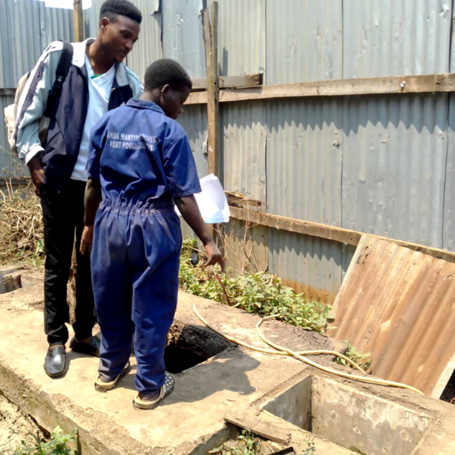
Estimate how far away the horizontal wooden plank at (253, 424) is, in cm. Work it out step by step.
Opposite edges: (226, 413), (289, 440)
Actual span ≈ 34.5 cm
Span in the image = √((289 - 226)² + (440 - 413)²) = 69 px
Focal length ≈ 510 px
Distance from the camera = focal length × actual span / span in the image = 510 × 34.5 / 69 = 255.0 cm
